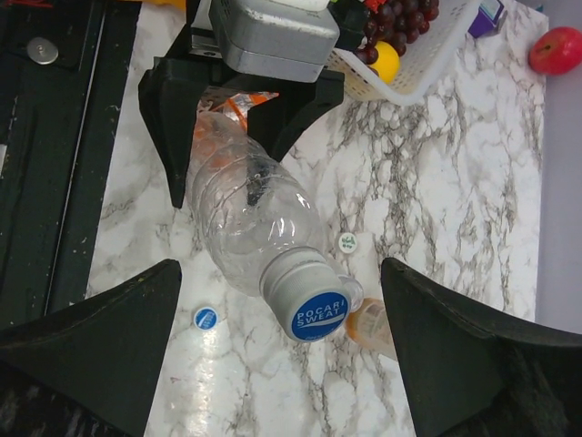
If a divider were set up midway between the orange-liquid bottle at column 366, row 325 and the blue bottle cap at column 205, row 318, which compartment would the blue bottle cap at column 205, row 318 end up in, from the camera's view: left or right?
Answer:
left
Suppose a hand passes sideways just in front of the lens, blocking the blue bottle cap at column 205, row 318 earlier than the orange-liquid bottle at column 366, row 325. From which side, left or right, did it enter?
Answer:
left
